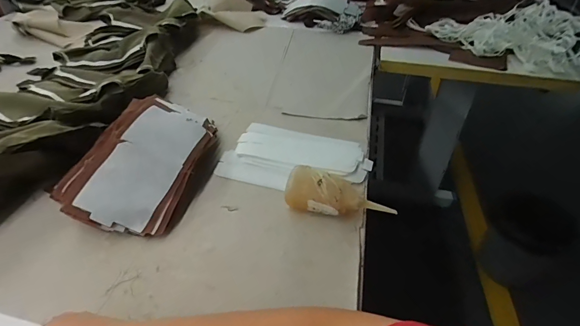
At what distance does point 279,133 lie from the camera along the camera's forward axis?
704mm

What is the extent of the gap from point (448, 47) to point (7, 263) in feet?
3.859

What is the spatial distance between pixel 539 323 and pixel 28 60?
2.083 metres

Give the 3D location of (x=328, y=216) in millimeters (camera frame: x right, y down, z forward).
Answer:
(60, 83, 539)

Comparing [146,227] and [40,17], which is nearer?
[146,227]

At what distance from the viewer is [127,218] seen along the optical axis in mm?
508

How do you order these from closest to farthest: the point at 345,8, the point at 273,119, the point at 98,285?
the point at 98,285 < the point at 273,119 < the point at 345,8

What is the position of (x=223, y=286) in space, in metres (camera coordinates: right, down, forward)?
(-0.086, 0.160, 0.450)

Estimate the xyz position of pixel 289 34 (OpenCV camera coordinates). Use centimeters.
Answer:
(-0.3, -44.9, 121.6)

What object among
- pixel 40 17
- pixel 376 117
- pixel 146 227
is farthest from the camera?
pixel 376 117

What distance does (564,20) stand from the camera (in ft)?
3.222

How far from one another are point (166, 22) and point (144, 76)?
0.315 metres

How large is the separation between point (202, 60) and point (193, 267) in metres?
0.685

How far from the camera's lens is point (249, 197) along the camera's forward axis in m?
0.581

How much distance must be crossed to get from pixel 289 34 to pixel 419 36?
0.437 m

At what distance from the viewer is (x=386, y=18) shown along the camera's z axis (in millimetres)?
1225

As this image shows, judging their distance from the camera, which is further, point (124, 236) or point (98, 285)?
point (124, 236)

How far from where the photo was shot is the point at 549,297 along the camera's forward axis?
4.691 feet

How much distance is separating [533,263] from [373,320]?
1401 mm

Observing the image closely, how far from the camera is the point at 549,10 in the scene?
1.045m

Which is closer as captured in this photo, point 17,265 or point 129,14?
point 17,265

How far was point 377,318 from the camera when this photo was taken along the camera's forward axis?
11.65 inches

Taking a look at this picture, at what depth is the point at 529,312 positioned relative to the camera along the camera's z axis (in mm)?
1484
